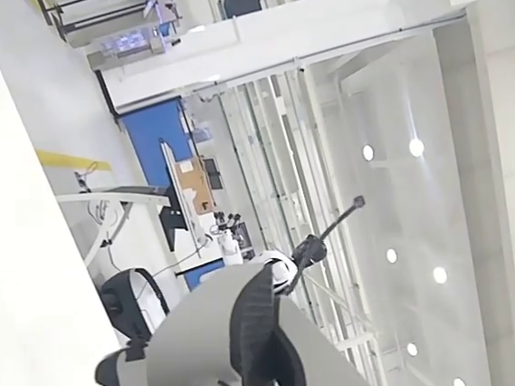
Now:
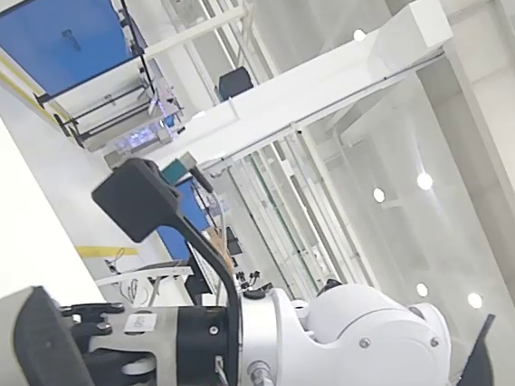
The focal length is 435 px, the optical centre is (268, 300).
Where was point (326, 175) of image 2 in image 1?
[320, 121]
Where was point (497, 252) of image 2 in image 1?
[471, 233]
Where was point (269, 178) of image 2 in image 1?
[260, 113]
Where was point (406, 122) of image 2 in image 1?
[411, 82]
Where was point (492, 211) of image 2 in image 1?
[476, 192]
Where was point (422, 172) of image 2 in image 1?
[414, 137]
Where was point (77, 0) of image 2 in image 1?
out of view
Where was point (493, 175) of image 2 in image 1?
[486, 155]
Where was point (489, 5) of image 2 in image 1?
out of view
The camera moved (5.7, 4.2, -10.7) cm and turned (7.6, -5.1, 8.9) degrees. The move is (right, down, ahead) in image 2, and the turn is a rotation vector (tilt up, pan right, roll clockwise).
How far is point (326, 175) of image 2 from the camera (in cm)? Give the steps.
Same point in image 1: (320, 121)
Lens distortion: small
Corrected for the turn = (320, 121) rotated by (-7.6, 5.1, -8.9) degrees = (333, 175)
Disparity in x = 333 - 326 = 7 px, too small to triangulate
Estimated depth ≈ 559.8 cm
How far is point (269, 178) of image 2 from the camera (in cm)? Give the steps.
Same point in image 1: (260, 113)
Lens distortion: small
Corrected for the turn = (260, 113) rotated by (-7.6, 5.1, -8.9) degrees = (275, 178)
Disparity in x = 275 - 269 = 6 px, too small to triangulate
Estimated depth ≈ 565.5 cm
